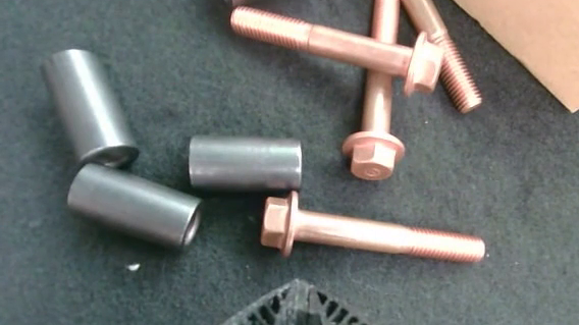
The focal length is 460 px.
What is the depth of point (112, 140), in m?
0.147
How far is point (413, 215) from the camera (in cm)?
16.7
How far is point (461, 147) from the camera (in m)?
0.177
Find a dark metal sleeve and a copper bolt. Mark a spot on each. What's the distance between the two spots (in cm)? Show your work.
Dark metal sleeve: pixel (135, 206), depth ~ 14.0 cm
Copper bolt: pixel (418, 63), depth ~ 15.3 cm
Offset in the image plane ~ 10.0 cm
Depth offset = 15.3 - 14.0 = 1.3 cm
Total distance = sqrt(offset in the image plane**2 + depth offset**2) = sqrt(10.0**2 + 1.3**2) = 10.1 cm
